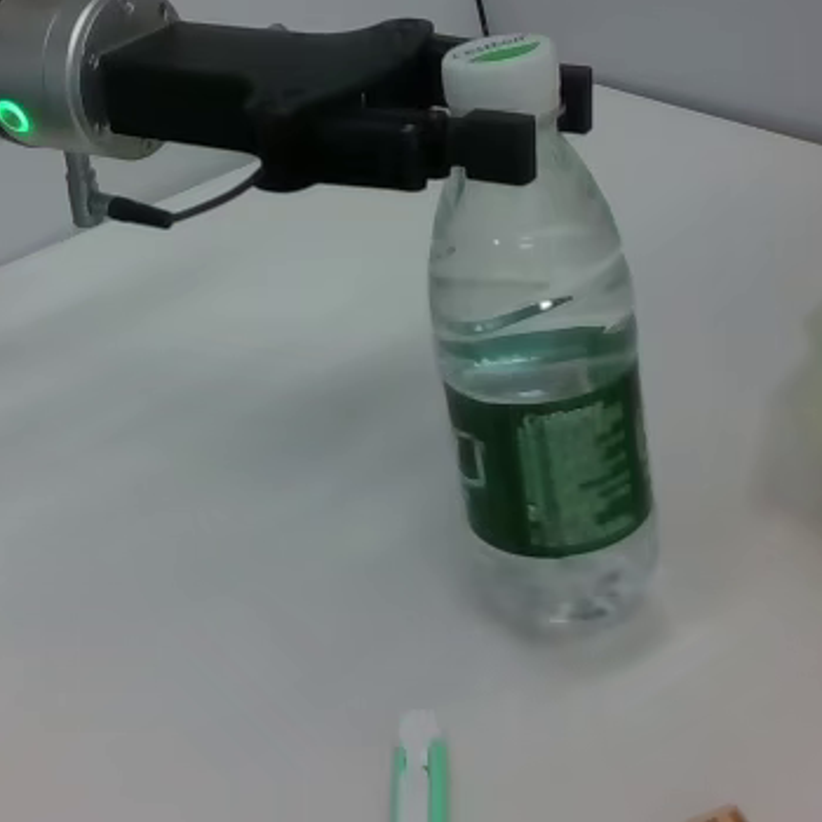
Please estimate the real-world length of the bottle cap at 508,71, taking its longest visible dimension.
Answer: Probably 3.1 centimeters.
